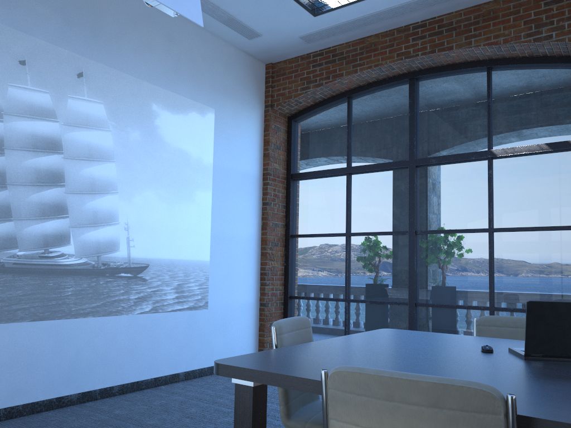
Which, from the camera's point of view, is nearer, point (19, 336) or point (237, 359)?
point (237, 359)

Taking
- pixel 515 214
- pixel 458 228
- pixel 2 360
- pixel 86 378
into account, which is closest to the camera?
pixel 2 360

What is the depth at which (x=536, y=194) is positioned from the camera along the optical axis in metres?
5.06

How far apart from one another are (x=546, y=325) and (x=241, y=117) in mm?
4732

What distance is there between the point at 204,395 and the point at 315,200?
300 cm

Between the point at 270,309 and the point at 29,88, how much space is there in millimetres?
3758

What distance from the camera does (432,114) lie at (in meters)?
5.77

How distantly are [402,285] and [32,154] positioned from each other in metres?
4.09

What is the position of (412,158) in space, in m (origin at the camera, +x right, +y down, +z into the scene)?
(1.49, -0.88, 5.81)

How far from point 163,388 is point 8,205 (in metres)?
2.30

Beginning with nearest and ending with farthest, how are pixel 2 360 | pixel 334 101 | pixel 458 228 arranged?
pixel 2 360
pixel 458 228
pixel 334 101

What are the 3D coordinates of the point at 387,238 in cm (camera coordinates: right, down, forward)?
(123, 6, 599)

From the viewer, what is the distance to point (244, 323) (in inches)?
244

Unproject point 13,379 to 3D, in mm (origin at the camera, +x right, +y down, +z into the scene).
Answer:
(-2155, 1152, 3908)

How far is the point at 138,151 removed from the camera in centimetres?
495

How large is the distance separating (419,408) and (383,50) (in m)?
5.12

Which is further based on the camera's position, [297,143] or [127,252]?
[297,143]

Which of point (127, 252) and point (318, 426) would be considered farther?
point (127, 252)

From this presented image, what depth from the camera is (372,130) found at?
6218mm

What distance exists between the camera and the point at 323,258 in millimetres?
6496

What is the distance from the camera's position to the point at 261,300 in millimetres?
6434

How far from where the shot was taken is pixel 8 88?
3.94 m

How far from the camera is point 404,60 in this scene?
5.57 metres
